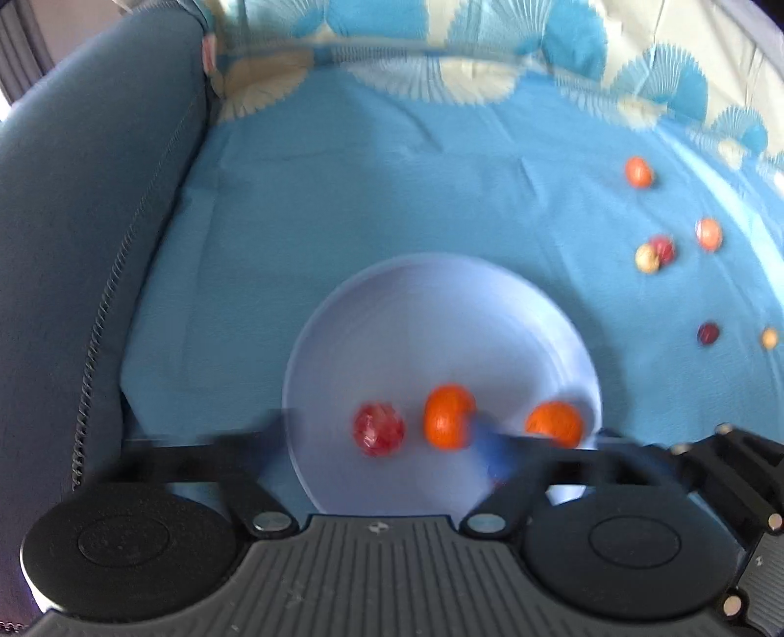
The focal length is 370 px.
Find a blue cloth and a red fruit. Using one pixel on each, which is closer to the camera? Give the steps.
Blue cloth: at (347, 175), depth ~ 31.3 cm
Red fruit: at (379, 428), depth ~ 19.5 cm
Compare the depths: 19.5 < 31.3
Answer: red fruit
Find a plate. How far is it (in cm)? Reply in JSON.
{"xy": [409, 326], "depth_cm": 24.0}
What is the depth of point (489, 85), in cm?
39.8
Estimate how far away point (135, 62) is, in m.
0.222
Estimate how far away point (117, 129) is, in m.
0.208
